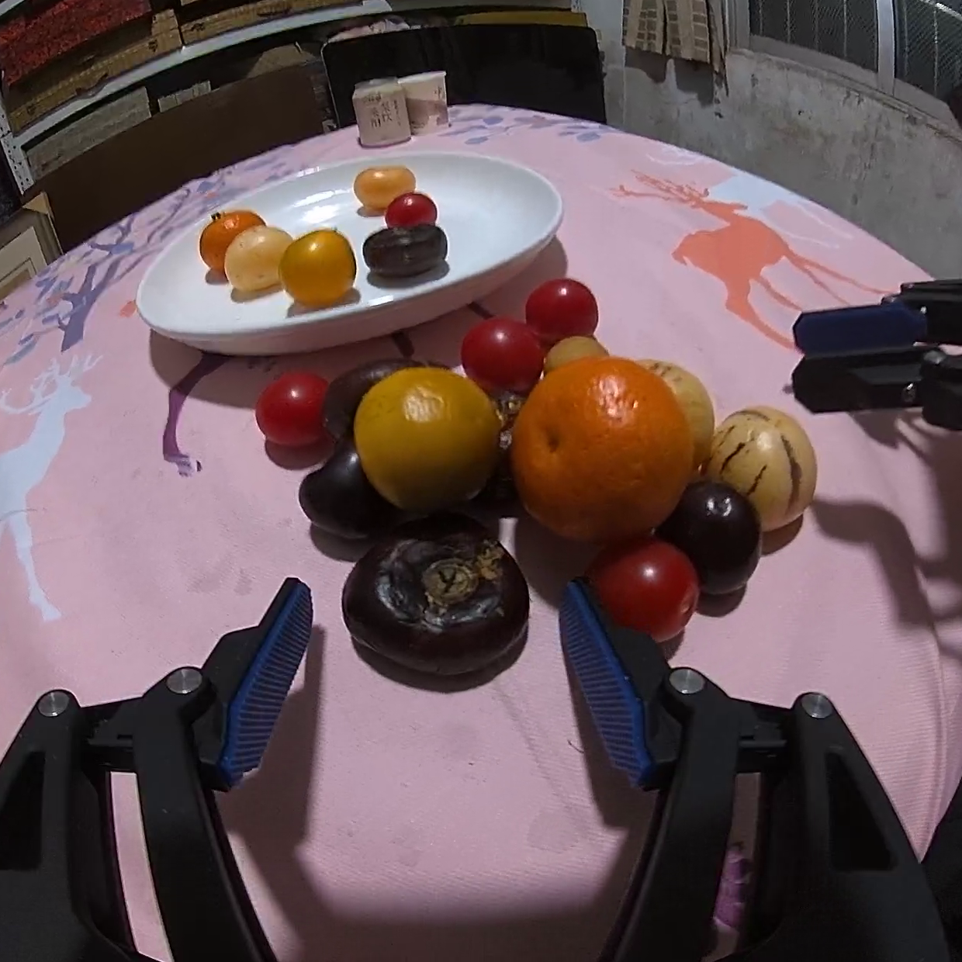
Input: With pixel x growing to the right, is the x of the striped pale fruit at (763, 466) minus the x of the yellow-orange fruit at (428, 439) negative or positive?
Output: positive
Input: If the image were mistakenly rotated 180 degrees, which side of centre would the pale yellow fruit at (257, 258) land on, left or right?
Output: right
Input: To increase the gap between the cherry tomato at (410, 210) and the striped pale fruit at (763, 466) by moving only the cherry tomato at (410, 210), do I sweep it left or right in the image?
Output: left
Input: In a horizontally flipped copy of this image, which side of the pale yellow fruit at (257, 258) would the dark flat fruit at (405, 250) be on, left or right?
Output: left
